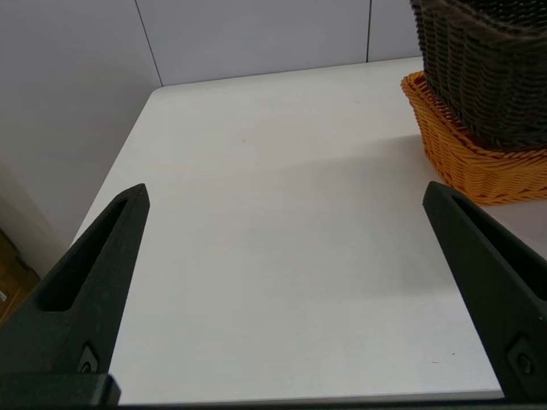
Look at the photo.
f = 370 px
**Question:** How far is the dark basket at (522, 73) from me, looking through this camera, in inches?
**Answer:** about 11.1 inches

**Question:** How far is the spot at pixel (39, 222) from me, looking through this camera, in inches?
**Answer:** about 34.6 inches

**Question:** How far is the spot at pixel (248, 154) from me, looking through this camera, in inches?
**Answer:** about 19.7 inches

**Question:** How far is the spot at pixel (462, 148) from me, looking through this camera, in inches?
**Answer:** about 13.6 inches

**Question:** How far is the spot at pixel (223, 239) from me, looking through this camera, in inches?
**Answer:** about 15.4 inches

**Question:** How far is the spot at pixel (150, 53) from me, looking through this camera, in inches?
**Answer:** about 24.9 inches

